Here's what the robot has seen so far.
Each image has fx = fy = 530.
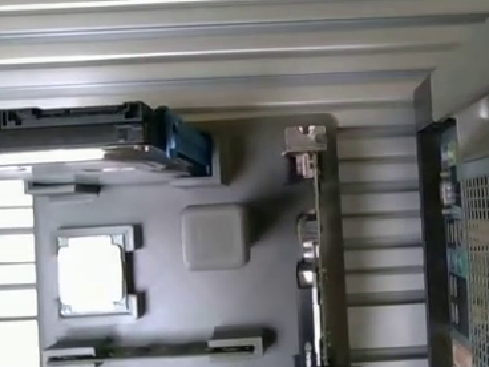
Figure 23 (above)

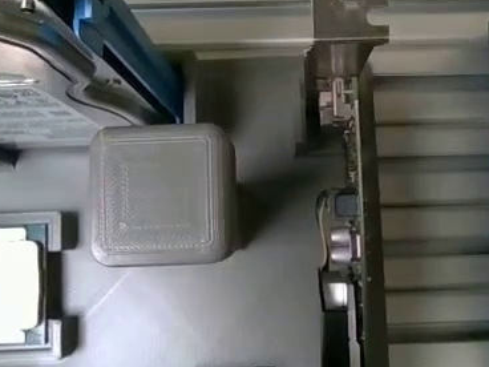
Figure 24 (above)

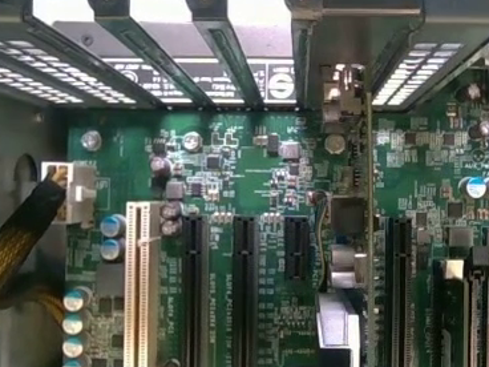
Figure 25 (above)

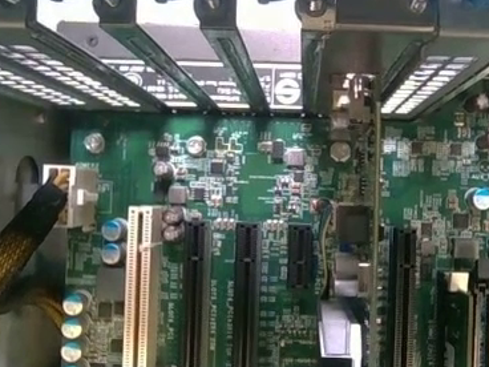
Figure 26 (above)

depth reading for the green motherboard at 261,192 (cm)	21.3
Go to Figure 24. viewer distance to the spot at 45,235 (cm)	24.1
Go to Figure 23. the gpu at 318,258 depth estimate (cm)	29.0
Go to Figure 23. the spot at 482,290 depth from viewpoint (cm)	28.2
